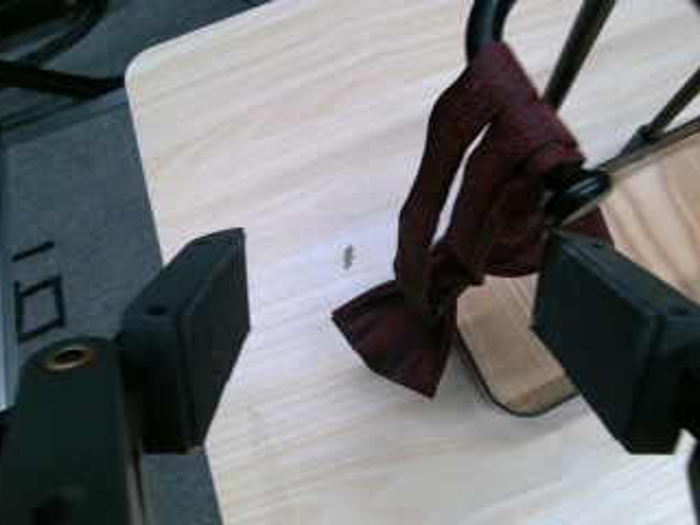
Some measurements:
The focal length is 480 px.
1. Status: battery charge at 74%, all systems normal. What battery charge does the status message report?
The battery charge is reported as 74%.
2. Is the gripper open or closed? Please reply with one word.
Open
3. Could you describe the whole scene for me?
A dark red bow tie hangs from a black metal rod on a stand with a wooden base, which sits on a light wood-grain table. Two black gripper jaws reach in from the left and right sides. Beyond the table's edge there is a grey floor with some dark markings on it.
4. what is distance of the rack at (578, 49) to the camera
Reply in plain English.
I'd estimate 13.8 centimetres.
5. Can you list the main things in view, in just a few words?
Gripper jaws, dark red bow tie, black metal stand with wooden base, light wood table, grey floor.
